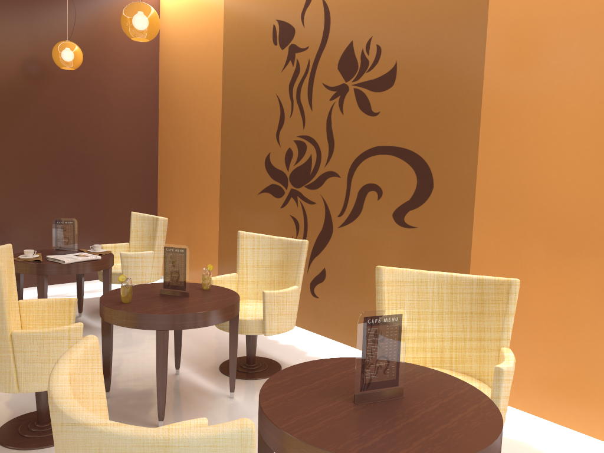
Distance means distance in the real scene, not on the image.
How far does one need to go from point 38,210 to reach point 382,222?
408 cm

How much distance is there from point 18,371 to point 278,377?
1.40m

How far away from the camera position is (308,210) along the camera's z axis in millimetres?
4643

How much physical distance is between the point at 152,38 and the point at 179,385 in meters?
2.66

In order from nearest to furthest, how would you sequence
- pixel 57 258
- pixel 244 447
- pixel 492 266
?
pixel 244 447 < pixel 492 266 < pixel 57 258

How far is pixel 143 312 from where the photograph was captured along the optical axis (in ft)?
9.76

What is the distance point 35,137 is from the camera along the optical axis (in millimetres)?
5830

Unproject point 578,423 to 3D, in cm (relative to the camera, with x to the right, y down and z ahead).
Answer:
(157, 112, 297)

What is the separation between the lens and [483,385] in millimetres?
2654

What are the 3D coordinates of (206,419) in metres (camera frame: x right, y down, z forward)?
(-0.32, 0.64, 1.72)

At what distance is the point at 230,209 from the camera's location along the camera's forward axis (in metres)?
5.59

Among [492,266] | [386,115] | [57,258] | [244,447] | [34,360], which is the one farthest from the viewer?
[57,258]

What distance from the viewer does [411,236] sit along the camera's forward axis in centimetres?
380

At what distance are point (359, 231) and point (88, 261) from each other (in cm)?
234

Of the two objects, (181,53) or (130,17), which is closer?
(130,17)

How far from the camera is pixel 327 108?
442cm

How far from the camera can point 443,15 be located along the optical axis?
3.54 m

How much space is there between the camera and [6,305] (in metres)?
2.52

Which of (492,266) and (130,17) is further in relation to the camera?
(130,17)

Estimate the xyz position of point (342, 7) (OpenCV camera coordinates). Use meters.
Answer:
(0.33, -1.77, 4.25)

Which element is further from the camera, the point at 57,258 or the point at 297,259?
the point at 57,258

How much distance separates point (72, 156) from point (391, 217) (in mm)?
4077

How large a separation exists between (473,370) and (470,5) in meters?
2.28
